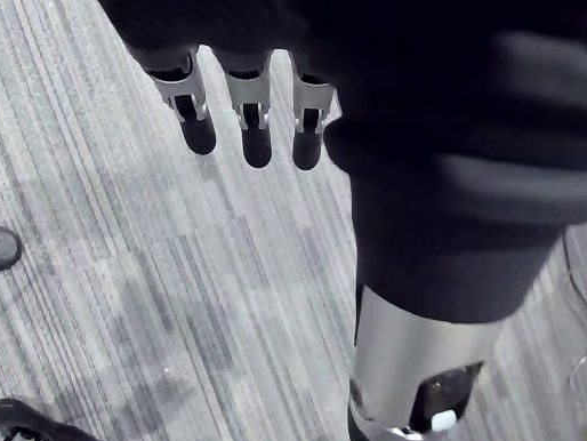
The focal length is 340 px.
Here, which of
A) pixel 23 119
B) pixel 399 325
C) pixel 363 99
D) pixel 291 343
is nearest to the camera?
pixel 363 99

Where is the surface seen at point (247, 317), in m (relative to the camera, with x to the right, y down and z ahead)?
(-0.080, 0.171, 0.629)

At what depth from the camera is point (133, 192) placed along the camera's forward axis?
1.885 ft

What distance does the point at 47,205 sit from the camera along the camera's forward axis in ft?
1.76

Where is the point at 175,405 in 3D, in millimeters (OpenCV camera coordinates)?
(-188, 295, 583)

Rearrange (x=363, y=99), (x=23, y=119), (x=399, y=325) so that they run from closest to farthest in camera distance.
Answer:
(x=363, y=99), (x=399, y=325), (x=23, y=119)

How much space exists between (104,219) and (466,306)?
58.6cm

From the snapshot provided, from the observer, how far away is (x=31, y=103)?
532 millimetres

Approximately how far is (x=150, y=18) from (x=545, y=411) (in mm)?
1206

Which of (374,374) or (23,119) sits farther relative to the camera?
(23,119)

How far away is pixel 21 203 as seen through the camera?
1.726 ft

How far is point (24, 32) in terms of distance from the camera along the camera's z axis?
0.53 metres

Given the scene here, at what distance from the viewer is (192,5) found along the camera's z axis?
0.07 meters

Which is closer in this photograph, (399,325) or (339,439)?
(399,325)

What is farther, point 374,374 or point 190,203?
point 190,203

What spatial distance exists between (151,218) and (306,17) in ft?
1.88

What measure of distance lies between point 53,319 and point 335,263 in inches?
18.12

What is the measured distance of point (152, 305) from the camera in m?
0.58

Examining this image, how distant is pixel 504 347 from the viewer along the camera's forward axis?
839 mm

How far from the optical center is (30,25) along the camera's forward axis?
53.2 cm

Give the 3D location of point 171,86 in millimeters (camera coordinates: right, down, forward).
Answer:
(-42, -47, 125)

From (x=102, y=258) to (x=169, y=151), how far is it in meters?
0.20

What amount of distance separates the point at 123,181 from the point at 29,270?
0.18 m
